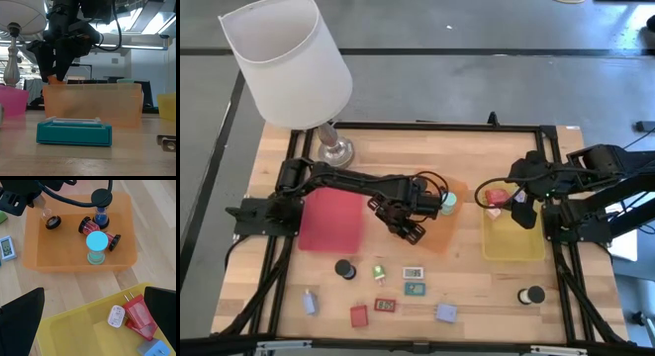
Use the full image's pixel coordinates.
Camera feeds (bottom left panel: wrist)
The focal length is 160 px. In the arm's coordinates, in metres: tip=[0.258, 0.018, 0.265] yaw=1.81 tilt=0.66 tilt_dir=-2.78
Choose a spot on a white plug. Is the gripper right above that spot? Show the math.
White plug: pixel (116, 316)
Spot straight below the gripper: (96, 309)
Offset right in the picture ≈ 0.039 m
Offset up in the picture ≈ -0.016 m
Picture right, in the arm's axes = (cos(yaw), sin(yaw)) = (cos(1.81), sin(1.81)) = (-0.237, 0.972)
Picture up, in the arm's axes = (-sin(yaw), cos(yaw)) = (-0.972, -0.237)
Move = offset right × picture right + offset up × picture up = 0.039 × (-0.237, 0.972) + (-0.016) × (-0.972, -0.237) = (0.006, 0.042) m
Goal = tip + move = (0.258, 0.018) + (0.006, 0.042) = (0.264, 0.060) m
Distance to move = √(0.006² + 0.042²) = 0.042 m
Lined up (within 0.02 m)? 0.042 ≥ 0.02, so no
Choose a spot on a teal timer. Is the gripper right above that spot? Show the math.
Teal timer: pixel (96, 246)
Spot straight below the gripper: (96, 309)
Offset right in the picture ≈ 0.003 m
Offset up in the picture ≈ 0.118 m
Picture right, in the arm's axes = (cos(yaw), sin(yaw)) = (cos(1.81), sin(1.81)) = (-0.237, 0.972)
Picture up, in the arm's axes = (-sin(yaw), cos(yaw)) = (-0.972, -0.237)
Move = offset right × picture right + offset up × picture up = 0.003 × (-0.237, 0.972) + 0.118 × (-0.972, -0.237) = (-0.115, -0.025) m
Goal = tip + move = (0.258, 0.018) + (-0.115, -0.025) = (0.143, -0.007) m
Distance to move = √((-0.115)² + (-0.025)²) = 0.118 m
Lined up (within 0.02 m)? 0.118 ≥ 0.02, so no
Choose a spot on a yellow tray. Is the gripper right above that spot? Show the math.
Yellow tray: pixel (72, 326)
Spot straight below the gripper: (96, 309)
Offset right in the picture ≈ -0.058 m
Offset up in the picture ≈ -0.037 m
Picture right, in the arm's axes = (cos(yaw), sin(yaw)) = (cos(1.81), sin(1.81)) = (-0.237, 0.972)
Picture up, in the arm's axes = (-sin(yaw), cos(yaw)) = (-0.972, -0.237)
Move = offset right × picture right + offset up × picture up = -0.058 × (-0.237, 0.972) + (-0.037) × (-0.972, -0.237) = (0.050, -0.048) m
Goal = tip + move = (0.258, 0.018) + (0.050, -0.048) = (0.308, -0.030) m
Distance to move = √(0.050² + (-0.048)²) = 0.069 m
Lined up (within 0.02 m)? 0.069 ≥ 0.02, so no
